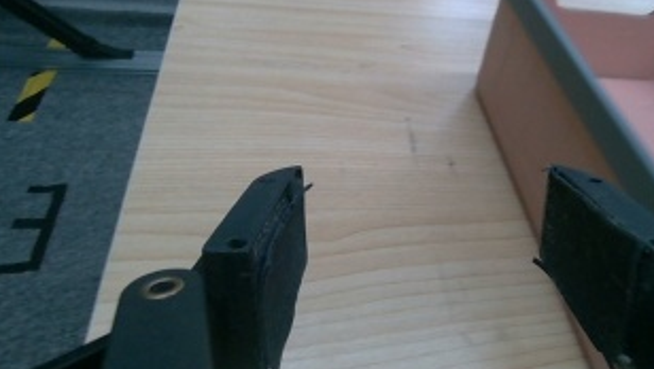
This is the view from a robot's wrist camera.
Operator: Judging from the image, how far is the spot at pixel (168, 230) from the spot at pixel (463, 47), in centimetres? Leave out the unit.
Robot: 24.9
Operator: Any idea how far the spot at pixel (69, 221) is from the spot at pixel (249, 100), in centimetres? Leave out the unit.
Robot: 79.5
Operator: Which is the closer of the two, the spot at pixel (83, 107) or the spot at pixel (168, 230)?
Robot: spot at pixel (168, 230)
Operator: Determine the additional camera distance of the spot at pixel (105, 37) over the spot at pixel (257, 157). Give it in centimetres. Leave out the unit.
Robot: 106.0
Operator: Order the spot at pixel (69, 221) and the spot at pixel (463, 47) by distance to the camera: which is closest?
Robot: spot at pixel (463, 47)
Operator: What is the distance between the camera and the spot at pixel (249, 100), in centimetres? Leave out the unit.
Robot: 28.5
